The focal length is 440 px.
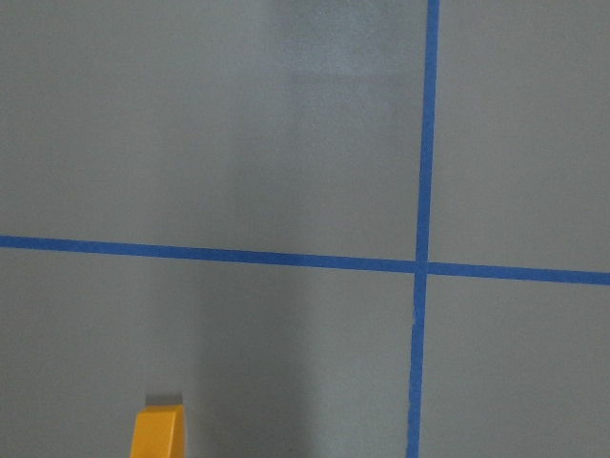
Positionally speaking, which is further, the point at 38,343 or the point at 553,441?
the point at 38,343

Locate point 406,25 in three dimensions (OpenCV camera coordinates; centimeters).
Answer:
(8.5, -17.2, 37.5)

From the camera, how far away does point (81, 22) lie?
0.39 m

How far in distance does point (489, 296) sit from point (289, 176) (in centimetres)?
19.1

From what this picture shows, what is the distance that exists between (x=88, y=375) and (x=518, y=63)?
445 millimetres

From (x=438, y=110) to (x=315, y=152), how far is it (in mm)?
109

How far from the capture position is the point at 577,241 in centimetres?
35.6

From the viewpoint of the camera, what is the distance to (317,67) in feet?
1.24

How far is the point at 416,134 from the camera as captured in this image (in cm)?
36.9

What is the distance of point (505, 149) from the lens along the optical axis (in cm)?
36.4

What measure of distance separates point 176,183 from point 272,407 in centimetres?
20.2

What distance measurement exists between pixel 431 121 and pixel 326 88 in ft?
0.30

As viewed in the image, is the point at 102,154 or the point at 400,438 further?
the point at 102,154

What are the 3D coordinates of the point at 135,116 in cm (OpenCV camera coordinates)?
(-14.7, -9.6, 38.1)

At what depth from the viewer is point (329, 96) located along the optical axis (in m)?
0.38

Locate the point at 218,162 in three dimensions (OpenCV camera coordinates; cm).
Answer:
(-7.4, -5.5, 37.5)

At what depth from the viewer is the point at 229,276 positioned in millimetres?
368

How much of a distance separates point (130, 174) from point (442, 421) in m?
0.33

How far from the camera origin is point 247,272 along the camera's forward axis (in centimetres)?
36.8

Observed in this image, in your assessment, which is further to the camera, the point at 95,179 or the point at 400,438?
the point at 95,179

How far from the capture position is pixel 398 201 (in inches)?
14.39
